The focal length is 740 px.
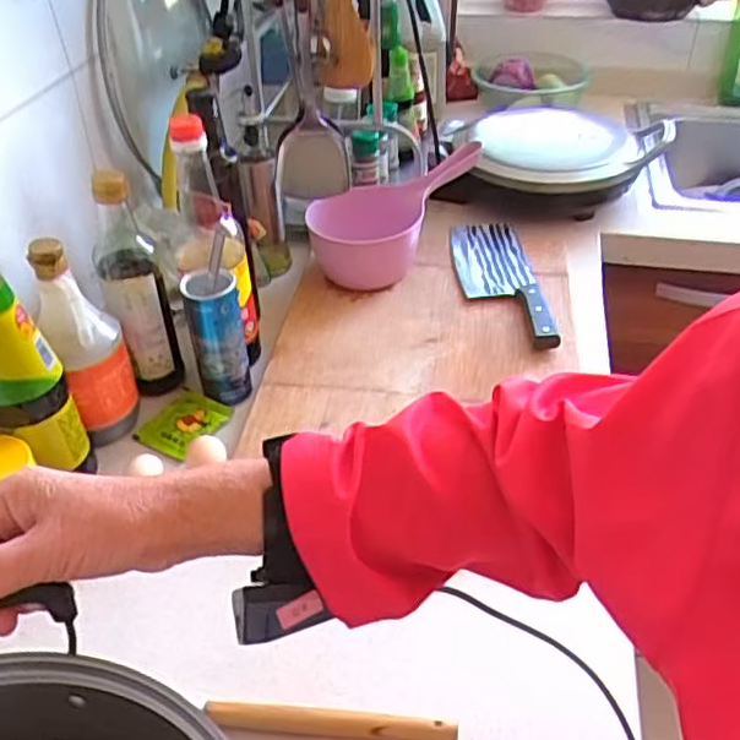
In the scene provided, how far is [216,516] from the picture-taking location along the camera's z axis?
14.51 inches

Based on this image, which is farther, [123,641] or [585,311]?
[585,311]

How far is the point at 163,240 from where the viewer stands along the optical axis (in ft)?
2.882

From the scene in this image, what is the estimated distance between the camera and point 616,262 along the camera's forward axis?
3.375 ft

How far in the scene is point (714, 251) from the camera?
3.268ft

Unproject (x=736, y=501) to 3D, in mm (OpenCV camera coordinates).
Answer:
(126, 45, 257)

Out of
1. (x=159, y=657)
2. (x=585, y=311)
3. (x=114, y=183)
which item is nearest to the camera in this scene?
(x=159, y=657)

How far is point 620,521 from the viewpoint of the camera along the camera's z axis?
0.300 meters

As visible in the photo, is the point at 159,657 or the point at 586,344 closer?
the point at 159,657

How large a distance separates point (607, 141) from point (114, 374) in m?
0.771

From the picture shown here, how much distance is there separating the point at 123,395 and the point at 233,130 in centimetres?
35.3

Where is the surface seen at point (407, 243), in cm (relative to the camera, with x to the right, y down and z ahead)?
(4.6, -15.6, 91.5)

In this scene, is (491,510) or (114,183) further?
(114,183)

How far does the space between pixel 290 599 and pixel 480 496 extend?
0.112 metres

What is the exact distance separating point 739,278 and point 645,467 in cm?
83.7

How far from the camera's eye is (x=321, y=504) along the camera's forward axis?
367mm

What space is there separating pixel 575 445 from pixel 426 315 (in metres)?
0.553

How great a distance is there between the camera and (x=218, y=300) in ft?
2.342

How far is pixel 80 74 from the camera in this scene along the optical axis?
78.0 centimetres

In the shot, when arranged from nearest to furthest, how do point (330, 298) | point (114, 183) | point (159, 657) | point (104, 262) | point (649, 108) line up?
point (159, 657)
point (114, 183)
point (104, 262)
point (330, 298)
point (649, 108)

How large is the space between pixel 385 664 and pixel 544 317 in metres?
0.415

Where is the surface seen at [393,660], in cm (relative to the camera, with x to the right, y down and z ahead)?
(1.8, 22.1, 56.7)

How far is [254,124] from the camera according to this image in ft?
2.850
